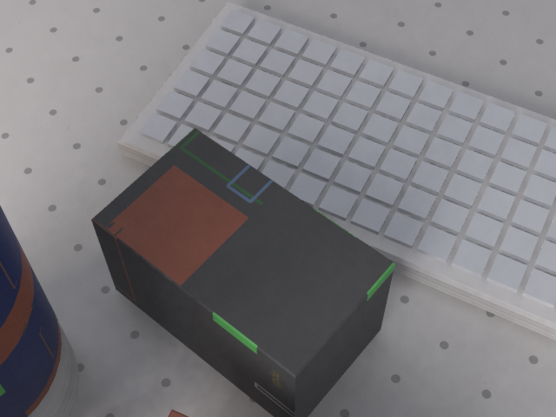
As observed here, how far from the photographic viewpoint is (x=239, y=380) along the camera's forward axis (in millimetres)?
406

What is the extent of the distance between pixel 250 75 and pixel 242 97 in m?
0.021

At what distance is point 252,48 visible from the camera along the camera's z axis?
51.9 centimetres

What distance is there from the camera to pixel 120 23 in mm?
556

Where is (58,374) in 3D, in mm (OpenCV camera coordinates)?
(-99, 75, 383)

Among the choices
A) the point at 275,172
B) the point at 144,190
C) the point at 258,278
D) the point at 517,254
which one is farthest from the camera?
the point at 275,172

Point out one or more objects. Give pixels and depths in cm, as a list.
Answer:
- keyboard [377, 155]: 47.3 cm

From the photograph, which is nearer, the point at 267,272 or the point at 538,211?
the point at 267,272

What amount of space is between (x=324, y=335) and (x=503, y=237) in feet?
0.460

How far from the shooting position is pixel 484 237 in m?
0.444

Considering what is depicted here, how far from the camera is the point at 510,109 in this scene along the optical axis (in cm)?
49.5

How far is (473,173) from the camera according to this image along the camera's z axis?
1.530 ft

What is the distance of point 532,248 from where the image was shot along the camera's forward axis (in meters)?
0.440

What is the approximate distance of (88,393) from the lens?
1.364ft

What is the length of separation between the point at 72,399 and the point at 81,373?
0.054 feet

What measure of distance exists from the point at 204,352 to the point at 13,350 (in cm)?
10.7

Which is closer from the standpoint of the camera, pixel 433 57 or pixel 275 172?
pixel 275 172

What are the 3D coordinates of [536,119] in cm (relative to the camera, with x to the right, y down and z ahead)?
(15.0, -5.2, 49.1)
